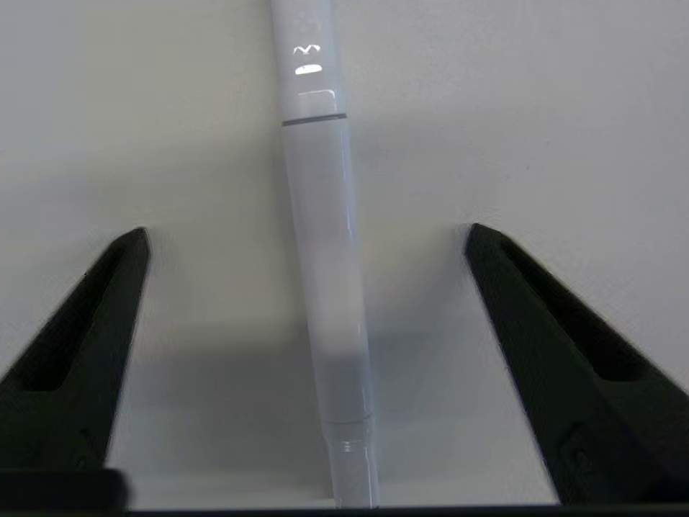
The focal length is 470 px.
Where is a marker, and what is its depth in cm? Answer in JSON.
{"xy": [314, 150], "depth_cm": 11.9}
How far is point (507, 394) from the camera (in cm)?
13.6
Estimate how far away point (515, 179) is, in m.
0.12
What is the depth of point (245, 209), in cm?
12.6
